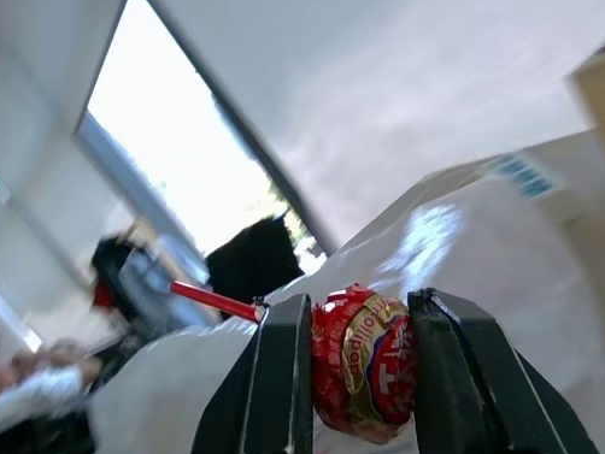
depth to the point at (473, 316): 7.8 cm
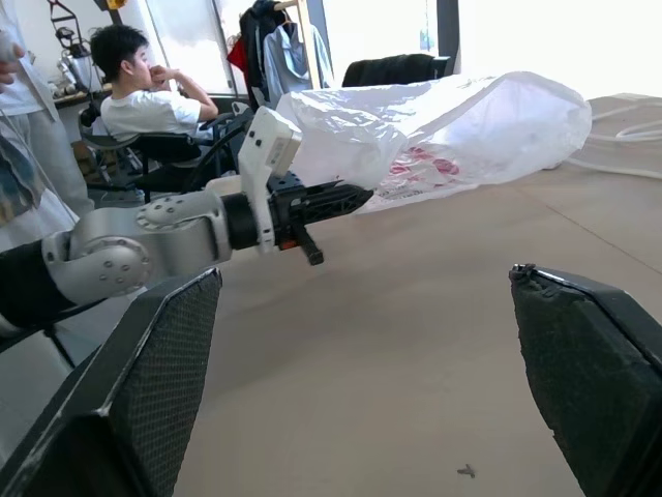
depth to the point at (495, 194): 44.5 cm
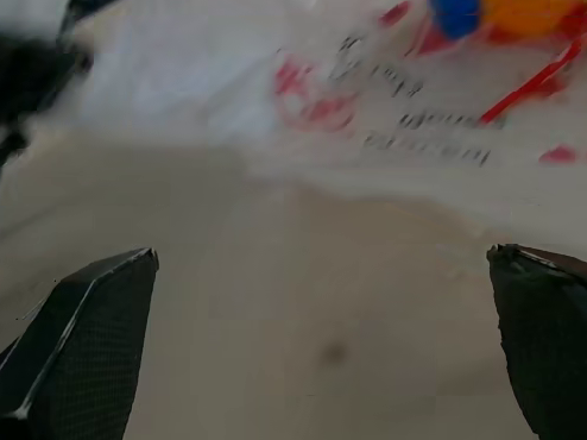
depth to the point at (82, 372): 6.5 cm
